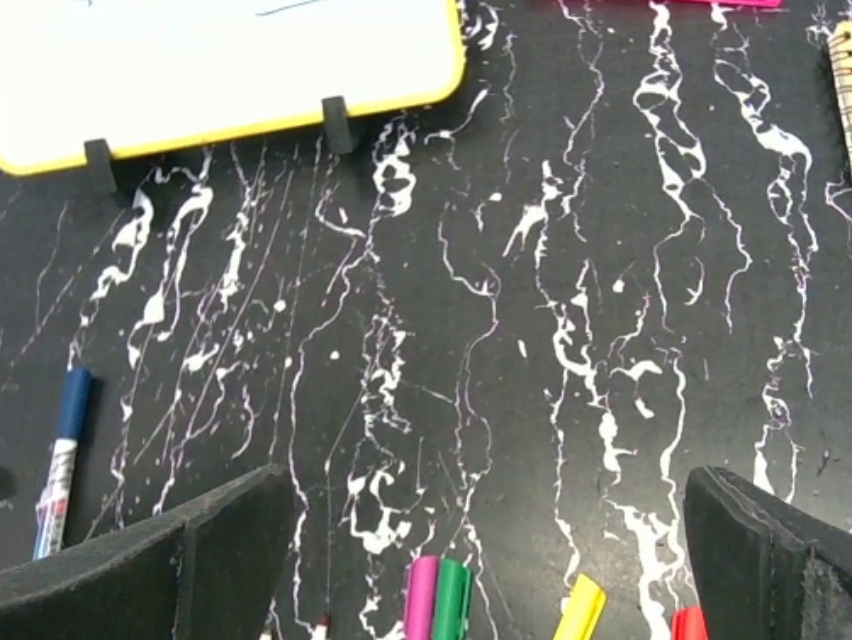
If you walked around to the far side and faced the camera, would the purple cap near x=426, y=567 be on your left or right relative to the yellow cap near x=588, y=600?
Right.

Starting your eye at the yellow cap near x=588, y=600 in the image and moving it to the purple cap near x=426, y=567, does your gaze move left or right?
Left.

